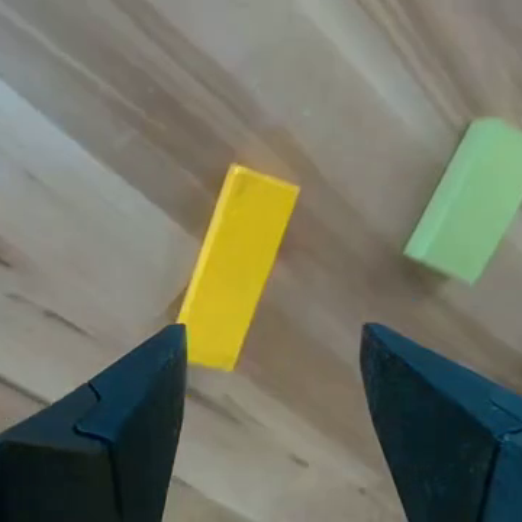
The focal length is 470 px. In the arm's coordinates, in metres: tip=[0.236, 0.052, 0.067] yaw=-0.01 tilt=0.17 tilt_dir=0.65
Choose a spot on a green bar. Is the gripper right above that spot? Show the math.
Green bar: at (477, 219)
Where the gripper would land: (240, 265)
Gap right in the image ~ 0.097 m
Gap up in the image ~ 0.014 m
Image right, in the arm's axes = (cos(yaw), sin(yaw)) = (cos(-0.01), sin(-0.01)) = (1.000, -0.010)
Image up, in the arm's axes = (-sin(yaw), cos(yaw)) = (0.010, 1.000)
Move = gap right * image right + gap up * image up = 0.097 * (1.000, -0.010) + 0.014 * (0.010, 1.000) = (0.097, 0.013) m
New position = tip + move = (0.236, 0.052) + (0.097, 0.013) = (0.333, 0.065) m
Distance to move = sqrt(0.097**2 + 0.013**2) = 0.098 m
Lined up (within 0.02 m)? 0.098 >= 0.02, so no
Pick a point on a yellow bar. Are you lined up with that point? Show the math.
Yellow bar: at (237, 267)
Where the gripper would land: (240, 265)
Gap right in the image ~ -0.001 m
Gap up in the image ~ -0.001 m
Image right, in the arm's axes = (cos(yaw), sin(yaw)) = (cos(-0.01), sin(-0.01)) = (1.000, -0.010)
Image up, in the arm's axes = (-sin(yaw), cos(yaw)) = (0.010, 1.000)
Move = gap right * image right + gap up * image up = -0.001 * (1.000, -0.010) + (-0.001) * (0.010, 1.000) = (-0.001, -0.001) m
New position = tip + move = (0.236, 0.052) + (-0.001, -0.001) = (0.235, 0.051) m
Distance to move = sqrt((-0.001)**2 + (-0.001)**2) = 0.001 m
Lined up (within 0.02 m)? 0.001 < 0.02, so yes
